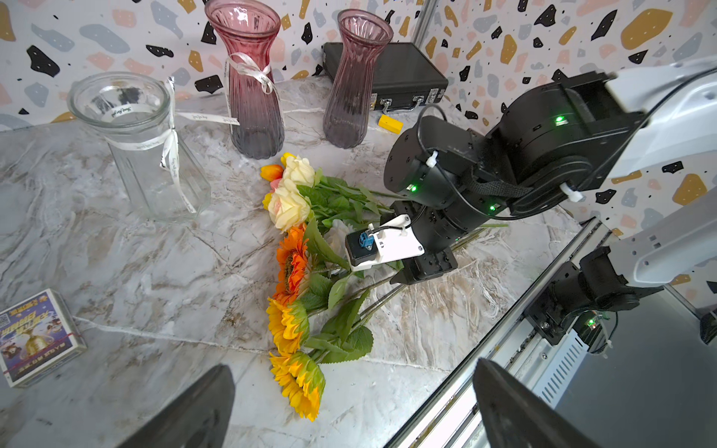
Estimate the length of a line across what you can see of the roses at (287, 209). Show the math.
Physical span ~ 6.0 cm
Endpoints: (275, 189), (297, 224)
Span in pixels = sqrt((297 - 275)**2 + (224 - 189)**2) = 41 px
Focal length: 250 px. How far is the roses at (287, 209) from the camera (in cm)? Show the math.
Distance = focal length * physical span / span in pixels = 250 * 6.0 / 41 = 36.6 cm
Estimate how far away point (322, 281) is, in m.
0.367
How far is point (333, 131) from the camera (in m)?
0.540
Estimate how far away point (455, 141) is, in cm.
21.0
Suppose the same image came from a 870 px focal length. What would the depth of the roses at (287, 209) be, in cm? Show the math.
Distance = focal length * physical span / span in pixels = 870 * 6.0 / 41 = 127.3 cm
